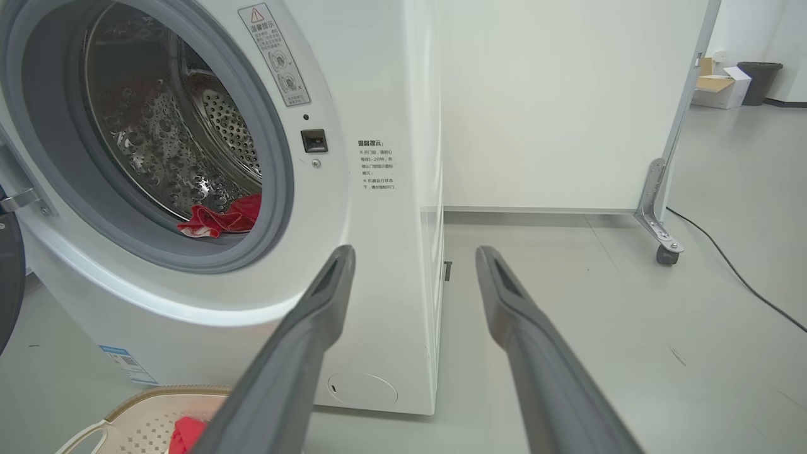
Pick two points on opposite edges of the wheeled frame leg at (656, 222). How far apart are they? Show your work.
Real span ≈ 23.8 cm
Opposite edges: (647, 174), (665, 264)
Span in pixels = √((665 - 647)² + (264 - 174)²) = 92 px
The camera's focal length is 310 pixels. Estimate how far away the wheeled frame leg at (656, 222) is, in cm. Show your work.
Distance = focal length · real span / span in pixels = 310 · 23.8 / 92 = 80.2 cm
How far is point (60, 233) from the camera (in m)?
0.387
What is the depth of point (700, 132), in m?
1.587
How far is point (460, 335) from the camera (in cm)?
62.7
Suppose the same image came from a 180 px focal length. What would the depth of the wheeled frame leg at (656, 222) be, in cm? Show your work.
Distance = focal length · real span / span in pixels = 180 · 23.8 / 92 = 46.6 cm
